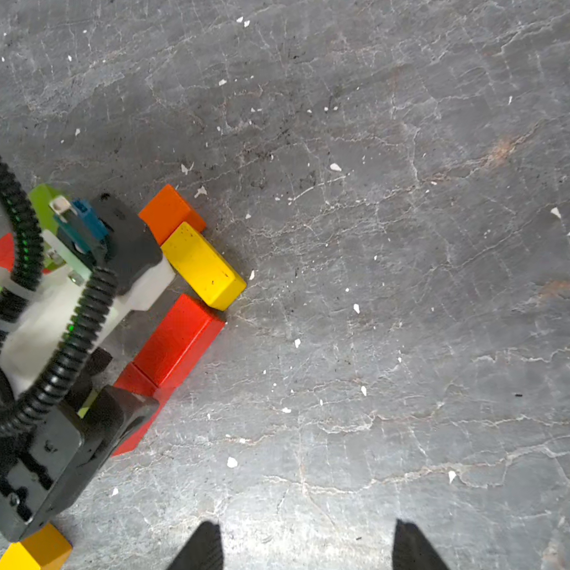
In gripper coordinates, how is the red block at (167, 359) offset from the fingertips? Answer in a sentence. The gripper should go 10.6 cm left, 4.9 cm down and 16.3 cm forward.
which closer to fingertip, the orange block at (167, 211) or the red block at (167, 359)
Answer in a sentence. The answer is the red block.
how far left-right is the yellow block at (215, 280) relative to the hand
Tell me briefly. Estimate: 7.3 cm left.
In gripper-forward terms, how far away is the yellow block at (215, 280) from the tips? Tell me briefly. 18.8 cm in the pointing direction.
